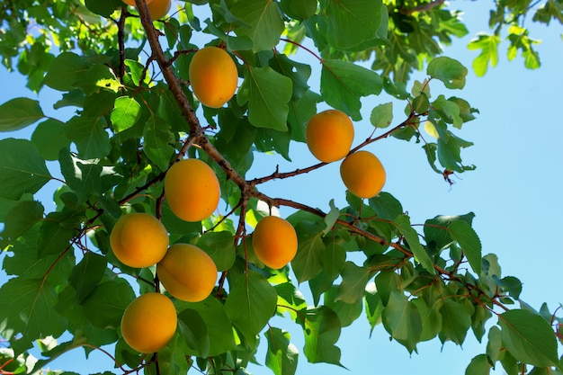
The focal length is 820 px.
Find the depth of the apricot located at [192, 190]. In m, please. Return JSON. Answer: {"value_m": 0.634}
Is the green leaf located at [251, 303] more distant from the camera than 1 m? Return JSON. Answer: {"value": false}
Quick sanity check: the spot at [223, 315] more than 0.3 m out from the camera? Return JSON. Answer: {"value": true}
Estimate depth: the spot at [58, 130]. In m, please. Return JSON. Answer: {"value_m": 0.845}
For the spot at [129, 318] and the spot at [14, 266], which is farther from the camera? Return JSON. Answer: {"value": "spot at [14, 266]"}
